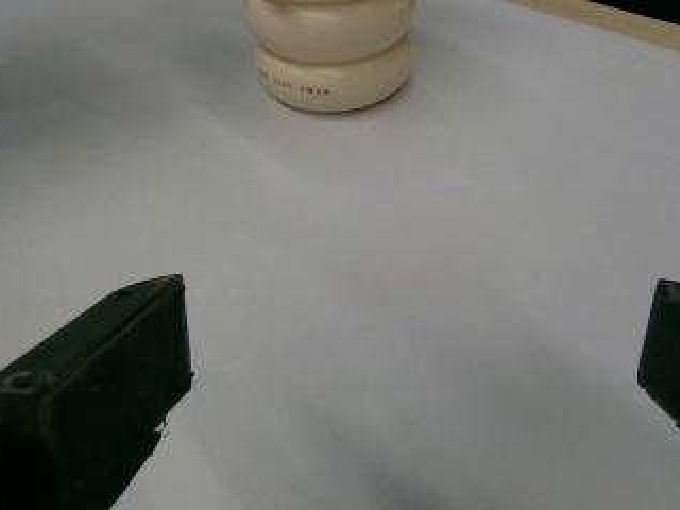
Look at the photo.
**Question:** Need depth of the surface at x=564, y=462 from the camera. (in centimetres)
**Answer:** ~15.1 centimetres

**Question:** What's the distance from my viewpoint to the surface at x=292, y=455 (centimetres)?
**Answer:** ~16.1 centimetres

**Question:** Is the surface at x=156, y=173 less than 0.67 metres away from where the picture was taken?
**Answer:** yes

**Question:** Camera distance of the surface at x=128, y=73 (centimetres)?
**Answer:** ~34.5 centimetres

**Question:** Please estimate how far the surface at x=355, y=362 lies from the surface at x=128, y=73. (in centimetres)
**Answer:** ~28.8 centimetres

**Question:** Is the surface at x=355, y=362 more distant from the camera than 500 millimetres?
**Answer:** no

